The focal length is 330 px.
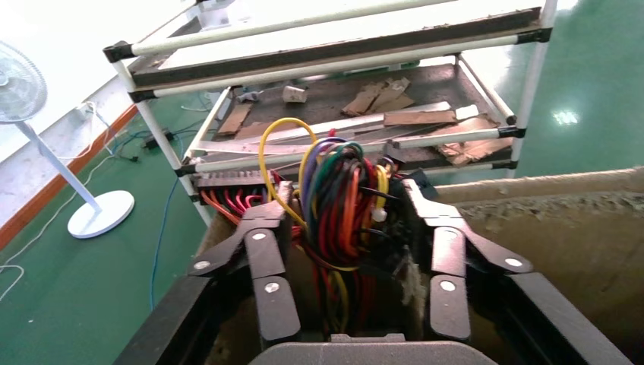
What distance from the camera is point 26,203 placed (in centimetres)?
197.0

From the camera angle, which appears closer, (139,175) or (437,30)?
(437,30)

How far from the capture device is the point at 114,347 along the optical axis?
128.1 centimetres

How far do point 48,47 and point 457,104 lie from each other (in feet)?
7.96

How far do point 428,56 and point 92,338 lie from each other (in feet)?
5.27

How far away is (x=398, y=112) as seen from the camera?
1.25m

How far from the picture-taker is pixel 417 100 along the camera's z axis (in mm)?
1295

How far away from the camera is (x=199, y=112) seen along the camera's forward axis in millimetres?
2542

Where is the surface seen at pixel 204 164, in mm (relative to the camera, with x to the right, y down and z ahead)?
(-416, -73, 1143)

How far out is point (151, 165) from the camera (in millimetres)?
2222

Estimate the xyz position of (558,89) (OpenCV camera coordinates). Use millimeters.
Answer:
(1425, -588, 2005)

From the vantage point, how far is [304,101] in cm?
147.2

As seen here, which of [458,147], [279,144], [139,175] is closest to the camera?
[458,147]

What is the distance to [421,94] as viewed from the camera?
133.0cm

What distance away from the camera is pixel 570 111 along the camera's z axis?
1.83 meters

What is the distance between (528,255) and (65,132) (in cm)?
277.8

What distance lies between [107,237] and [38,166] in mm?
765

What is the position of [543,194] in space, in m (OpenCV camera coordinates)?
(0.113, 0.004, 0.170)

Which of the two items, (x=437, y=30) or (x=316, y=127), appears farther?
(x=316, y=127)

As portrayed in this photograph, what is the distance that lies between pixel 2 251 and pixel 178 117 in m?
1.32

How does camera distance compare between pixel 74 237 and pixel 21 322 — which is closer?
pixel 21 322

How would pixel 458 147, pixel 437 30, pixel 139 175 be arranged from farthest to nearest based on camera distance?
pixel 139 175 > pixel 458 147 > pixel 437 30

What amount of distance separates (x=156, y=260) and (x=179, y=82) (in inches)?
40.14
